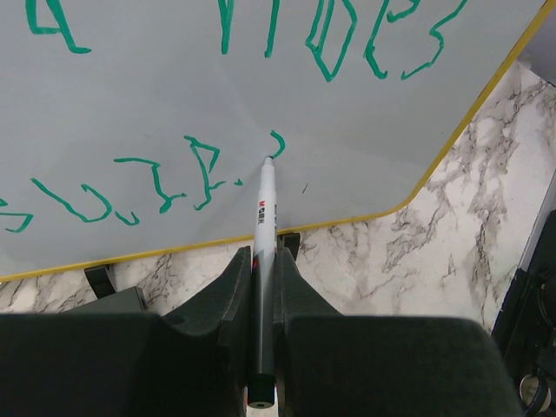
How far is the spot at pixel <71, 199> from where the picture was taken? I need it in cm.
Its depth is about 18.6cm.
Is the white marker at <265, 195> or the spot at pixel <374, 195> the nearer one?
The white marker at <265, 195> is closer.
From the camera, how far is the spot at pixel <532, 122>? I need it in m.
The camera is 0.393m from the spot at pixel <532, 122>.
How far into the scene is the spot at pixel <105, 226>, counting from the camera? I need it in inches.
It's about 8.4in away.
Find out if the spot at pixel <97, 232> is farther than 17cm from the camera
yep
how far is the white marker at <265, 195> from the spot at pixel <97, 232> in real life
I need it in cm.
Around 12.1cm, point to point.
